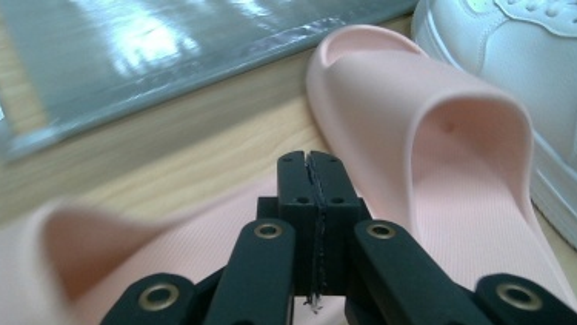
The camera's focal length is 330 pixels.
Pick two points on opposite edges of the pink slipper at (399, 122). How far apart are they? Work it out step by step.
Actual size ~ 18.1 cm
Endpoints: (314, 54), (545, 238)
Apparent size = sqrt((545 - 314)**2 + (238 - 54)**2) = 295 px
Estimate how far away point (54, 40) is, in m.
0.253
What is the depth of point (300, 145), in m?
0.234
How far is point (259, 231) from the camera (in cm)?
7.8
